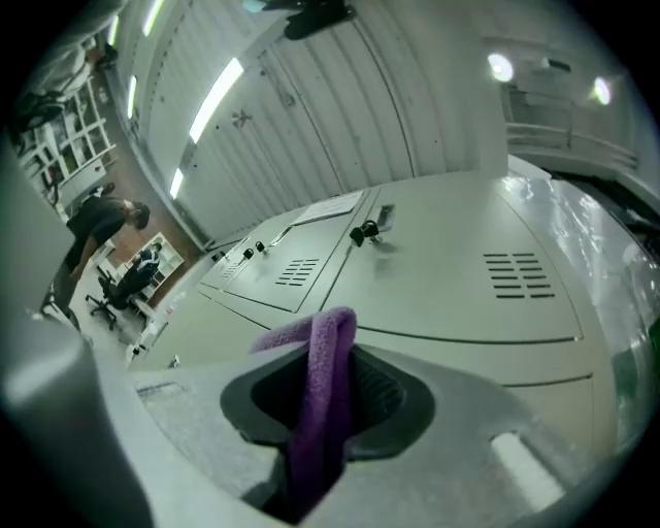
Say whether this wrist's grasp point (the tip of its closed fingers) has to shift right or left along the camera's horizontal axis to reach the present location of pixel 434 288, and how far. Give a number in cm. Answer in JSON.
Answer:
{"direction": "right", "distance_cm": 10.9}

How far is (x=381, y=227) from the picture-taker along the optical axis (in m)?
0.259

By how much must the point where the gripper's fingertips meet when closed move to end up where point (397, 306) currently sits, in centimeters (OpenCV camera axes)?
(7.1, -1.2, 3.3)

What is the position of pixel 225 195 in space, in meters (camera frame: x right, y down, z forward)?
(-2.006, -1.312, 2.507)

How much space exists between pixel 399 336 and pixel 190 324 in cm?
43.3

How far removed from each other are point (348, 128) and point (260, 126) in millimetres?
1047

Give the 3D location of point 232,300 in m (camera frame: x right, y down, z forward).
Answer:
(-0.197, 0.074, 0.280)

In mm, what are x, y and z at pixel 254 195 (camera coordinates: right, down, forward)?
(-1220, -1100, 2233)

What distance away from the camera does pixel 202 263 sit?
3.610 meters

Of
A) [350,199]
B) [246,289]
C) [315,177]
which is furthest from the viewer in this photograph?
[315,177]

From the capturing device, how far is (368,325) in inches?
5.44

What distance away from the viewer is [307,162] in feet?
5.083

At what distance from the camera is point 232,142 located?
161.9cm

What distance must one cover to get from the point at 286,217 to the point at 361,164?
1176mm

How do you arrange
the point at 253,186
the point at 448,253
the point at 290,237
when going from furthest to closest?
the point at 253,186
the point at 290,237
the point at 448,253

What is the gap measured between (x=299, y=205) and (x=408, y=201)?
1.971 metres

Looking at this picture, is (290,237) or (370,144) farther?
(370,144)

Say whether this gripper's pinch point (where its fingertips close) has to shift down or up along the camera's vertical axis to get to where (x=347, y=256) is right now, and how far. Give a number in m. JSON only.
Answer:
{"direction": "up", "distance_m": 0.065}

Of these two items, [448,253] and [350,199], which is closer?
[448,253]

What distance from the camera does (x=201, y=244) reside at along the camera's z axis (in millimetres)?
4091

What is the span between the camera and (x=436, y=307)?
12.1cm

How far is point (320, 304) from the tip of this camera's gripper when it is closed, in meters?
0.077

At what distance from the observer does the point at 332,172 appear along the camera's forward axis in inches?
60.49

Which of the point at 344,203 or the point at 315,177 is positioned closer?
the point at 344,203

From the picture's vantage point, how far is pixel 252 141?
5.054 ft

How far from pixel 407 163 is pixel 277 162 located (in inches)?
57.86

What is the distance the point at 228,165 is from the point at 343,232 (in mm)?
2750
